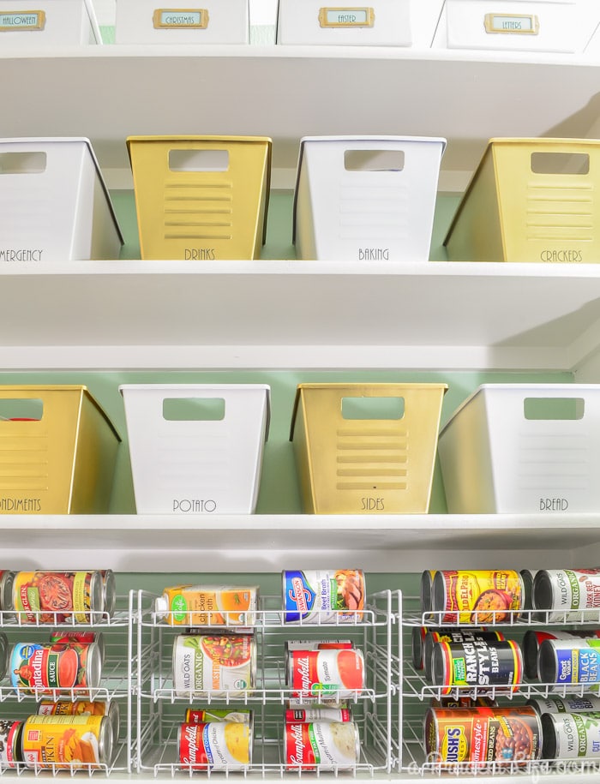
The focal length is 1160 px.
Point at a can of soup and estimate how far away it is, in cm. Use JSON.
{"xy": [214, 664], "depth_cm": 138.4}
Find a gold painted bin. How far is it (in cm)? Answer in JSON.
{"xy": [365, 446], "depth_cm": 142.3}
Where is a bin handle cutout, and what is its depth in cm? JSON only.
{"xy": [373, 408], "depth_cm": 168.5}
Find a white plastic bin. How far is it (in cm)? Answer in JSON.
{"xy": [367, 198], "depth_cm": 143.5}
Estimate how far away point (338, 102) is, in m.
1.58
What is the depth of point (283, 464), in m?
1.65
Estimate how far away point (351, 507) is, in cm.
141.2
